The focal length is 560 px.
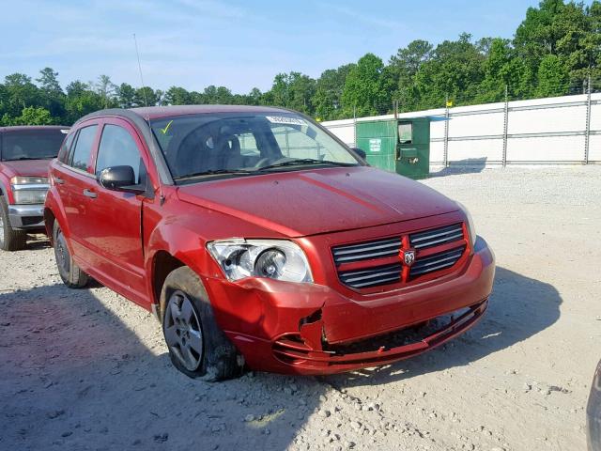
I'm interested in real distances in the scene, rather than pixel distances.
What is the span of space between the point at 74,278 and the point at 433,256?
4.09 metres

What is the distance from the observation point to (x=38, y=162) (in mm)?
8758

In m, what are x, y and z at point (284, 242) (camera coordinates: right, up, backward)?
(-0.09, -0.10, -3.08)

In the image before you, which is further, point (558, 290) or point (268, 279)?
point (558, 290)

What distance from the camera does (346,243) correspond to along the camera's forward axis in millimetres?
3105

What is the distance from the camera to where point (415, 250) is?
3.30 metres

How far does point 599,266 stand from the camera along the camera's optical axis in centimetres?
601

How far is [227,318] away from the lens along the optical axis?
3.20m

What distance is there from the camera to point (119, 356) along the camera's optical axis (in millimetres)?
4125

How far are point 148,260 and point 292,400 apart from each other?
1368 millimetres

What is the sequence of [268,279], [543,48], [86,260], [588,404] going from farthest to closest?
1. [543,48]
2. [86,260]
3. [268,279]
4. [588,404]

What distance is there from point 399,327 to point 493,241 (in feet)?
15.9

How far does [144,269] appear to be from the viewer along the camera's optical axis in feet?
13.2

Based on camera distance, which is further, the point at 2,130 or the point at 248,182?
the point at 2,130

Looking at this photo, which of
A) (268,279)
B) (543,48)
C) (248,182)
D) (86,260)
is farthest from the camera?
(543,48)

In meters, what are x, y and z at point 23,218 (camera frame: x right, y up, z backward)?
(-3.96, 0.10, -7.96)

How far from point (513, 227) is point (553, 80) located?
43595 millimetres

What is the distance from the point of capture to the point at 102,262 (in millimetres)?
4805

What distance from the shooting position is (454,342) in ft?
13.3

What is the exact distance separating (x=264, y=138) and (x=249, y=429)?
233 cm

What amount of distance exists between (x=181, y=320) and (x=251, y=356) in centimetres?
66

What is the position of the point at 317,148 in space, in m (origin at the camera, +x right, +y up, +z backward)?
(0.15, 0.65, -4.73)
